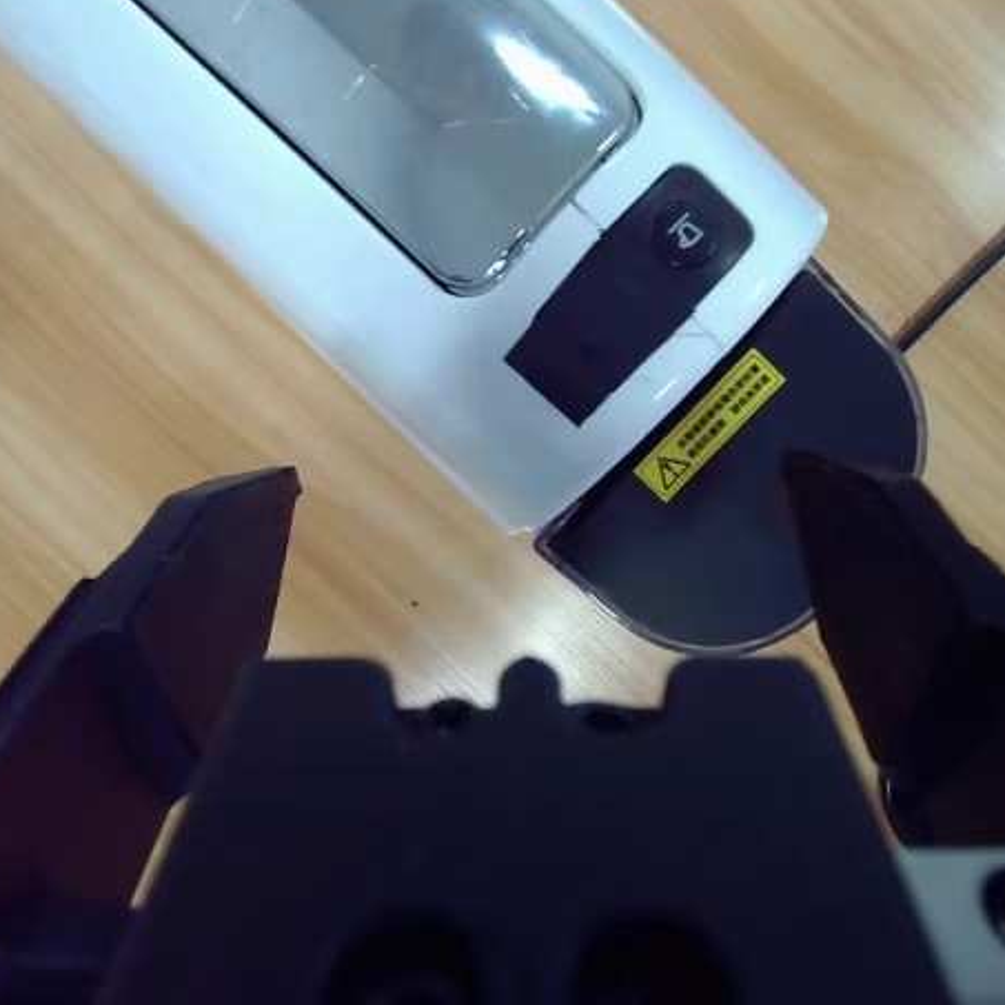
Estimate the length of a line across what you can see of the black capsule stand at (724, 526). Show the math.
True span ≈ 10.1 cm
Opposite edges: (626, 625), (898, 354)
Apparent span = √((898 − 626)² + (625 − 354)²) = 384 px
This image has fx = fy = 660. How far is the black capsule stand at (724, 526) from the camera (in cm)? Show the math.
Depth = focal length × true span / apparent span = 660 × 10.1 / 384 = 17.4 cm
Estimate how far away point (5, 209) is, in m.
0.329
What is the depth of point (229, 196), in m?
0.133
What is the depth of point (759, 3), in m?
0.328
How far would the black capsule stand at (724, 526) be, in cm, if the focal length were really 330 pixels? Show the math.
Depth = focal length × true span / apparent span = 330 × 10.1 / 384 = 8.7 cm
